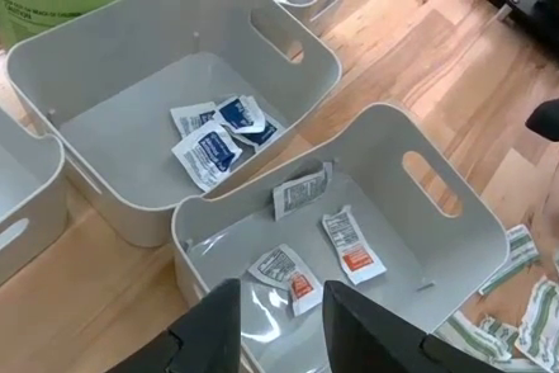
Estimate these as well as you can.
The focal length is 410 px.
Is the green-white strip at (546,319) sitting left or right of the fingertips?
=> right
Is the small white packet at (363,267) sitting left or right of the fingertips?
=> right
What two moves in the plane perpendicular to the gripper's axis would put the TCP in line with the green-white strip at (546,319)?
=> right 247 mm; down 133 mm
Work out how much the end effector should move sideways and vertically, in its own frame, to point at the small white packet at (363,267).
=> right 83 mm; down 80 mm
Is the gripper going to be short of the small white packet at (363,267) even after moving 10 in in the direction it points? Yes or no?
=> no
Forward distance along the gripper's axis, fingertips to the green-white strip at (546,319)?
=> about 204 mm
